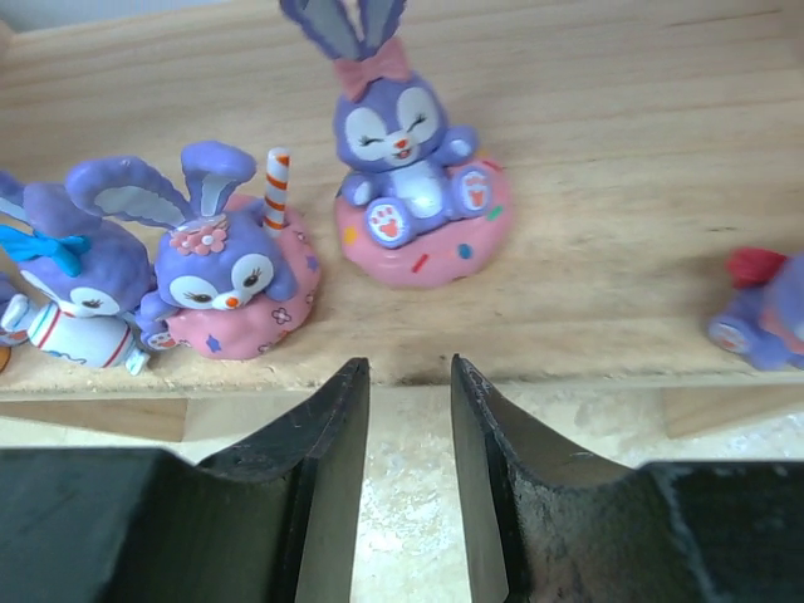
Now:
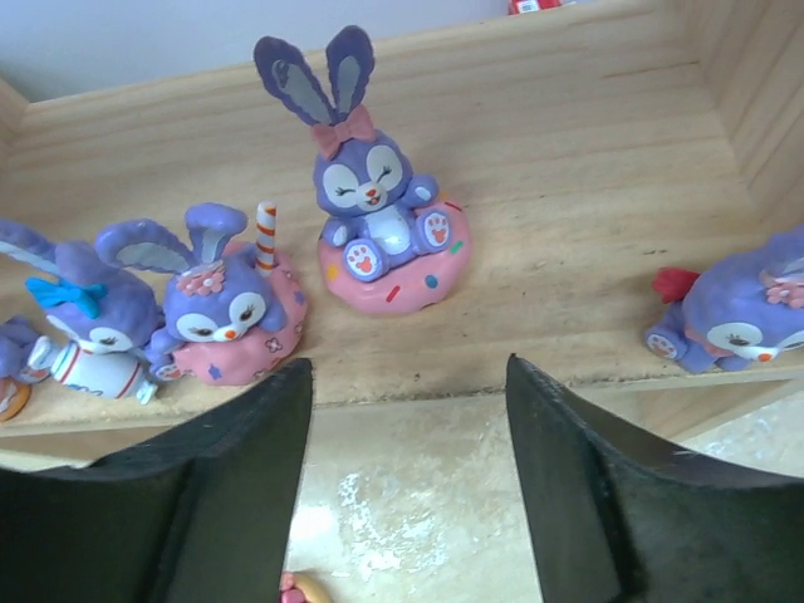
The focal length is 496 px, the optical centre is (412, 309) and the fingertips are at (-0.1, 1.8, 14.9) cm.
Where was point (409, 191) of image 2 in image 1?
[444, 145]
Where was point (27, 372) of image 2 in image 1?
[4, 333]
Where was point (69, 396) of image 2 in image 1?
[51, 362]
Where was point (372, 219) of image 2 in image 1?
[400, 175]
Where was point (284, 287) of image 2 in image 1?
[295, 250]
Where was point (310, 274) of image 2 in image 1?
[325, 237]
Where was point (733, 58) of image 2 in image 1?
out of view
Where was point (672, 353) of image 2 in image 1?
[741, 347]
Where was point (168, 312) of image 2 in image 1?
[161, 273]
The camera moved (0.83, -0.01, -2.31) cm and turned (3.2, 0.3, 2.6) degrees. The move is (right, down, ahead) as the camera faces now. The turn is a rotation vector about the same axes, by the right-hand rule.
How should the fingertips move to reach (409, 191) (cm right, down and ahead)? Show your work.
Match in image 1: (444, 145)
Lens distortion: small
Without the rotation = (444, 145) rotated by (-3.2, -0.3, -2.6) degrees = (434, 174)
Parallax in x = 434 − 409 = 25 px
Pixels from centre = 434 − 412 = 22 px
Depth = (focal length × move right − pixels from centre × move ahead) / parallax = (496 × 0.83 − 22 × (-2.31)) / 25 = (411.68 − (-50.82)) / 25 = 462.5 / 25 = 18.5 cm
Right of the camera = (x − centre x) × depth / focal length = (409 − 412) × 18.5 / 496 = -0.1 cm
Down from the camera = (y − centre y) × depth / focal length = (191 − 309) × 18.5 / 496 = -4.4 cm
Offset = (right, down, depth) − fingertips = (-0.1, -4.4, 18.5) − (-0.1, 1.8, 14.9) = (0.0, -6.2, 3.6) cm
Is that point where the fingertips would close? no
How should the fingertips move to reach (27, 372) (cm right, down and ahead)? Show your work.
Match in image 1: (4, 333)
Lens distortion: small
Without the rotation = (4, 333) rotated by (-3.2, -0.3, -2.6) degrees = (0, 380)
Parallax in x = 0 − 27 = -27 px
Pixels from centre = 0 − 412 = -412 px
Depth = (focal length × move right − pixels from centre × move ahead) / parallax = (496 × 0.83 − (-412) × (-2.31)) / (-27) = (411.68 − 951.72) / (-27) = -540.04 / (-27) = 20.0 cm
Right of the camera ≈ -15.8 cm
Down from the camera ≈ 2.6 cm
Offset = (right, down, depth) − fingertips = (-15.8, 2.6, 20.0) − (-0.1, 1.8, 14.9) = (-15.7, 0.8, 5.1) cm
Is that point where the fingertips would close? no
